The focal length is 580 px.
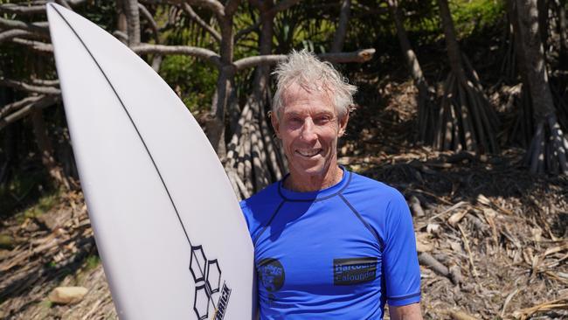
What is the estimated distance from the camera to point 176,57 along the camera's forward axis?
7844 mm

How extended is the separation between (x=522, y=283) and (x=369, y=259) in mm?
2284

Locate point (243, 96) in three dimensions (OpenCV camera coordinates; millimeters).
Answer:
(-413, -645, 5875)

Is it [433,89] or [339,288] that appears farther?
[433,89]

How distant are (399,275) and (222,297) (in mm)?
551

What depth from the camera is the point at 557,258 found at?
3.67m

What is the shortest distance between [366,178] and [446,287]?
2057 millimetres

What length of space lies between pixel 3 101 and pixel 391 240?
226 inches

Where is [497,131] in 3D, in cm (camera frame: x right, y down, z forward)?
(209, -28, 566)

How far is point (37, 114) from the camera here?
5.71 meters

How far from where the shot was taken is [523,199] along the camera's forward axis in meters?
4.26

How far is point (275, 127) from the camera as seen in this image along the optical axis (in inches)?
71.1

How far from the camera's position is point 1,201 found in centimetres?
618

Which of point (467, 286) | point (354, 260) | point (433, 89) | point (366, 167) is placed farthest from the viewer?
point (433, 89)

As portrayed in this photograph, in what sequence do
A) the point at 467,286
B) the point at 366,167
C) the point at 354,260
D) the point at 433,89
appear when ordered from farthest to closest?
the point at 433,89, the point at 366,167, the point at 467,286, the point at 354,260

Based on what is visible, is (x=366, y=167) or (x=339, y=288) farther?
(x=366, y=167)

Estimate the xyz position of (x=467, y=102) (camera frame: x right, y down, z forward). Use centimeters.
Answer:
(180, -56, 568)

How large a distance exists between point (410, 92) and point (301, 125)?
5595 millimetres

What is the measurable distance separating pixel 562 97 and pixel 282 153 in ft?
9.58

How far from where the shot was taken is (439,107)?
5922mm

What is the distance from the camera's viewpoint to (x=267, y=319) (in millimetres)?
1736

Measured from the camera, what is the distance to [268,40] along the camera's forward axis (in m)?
4.86
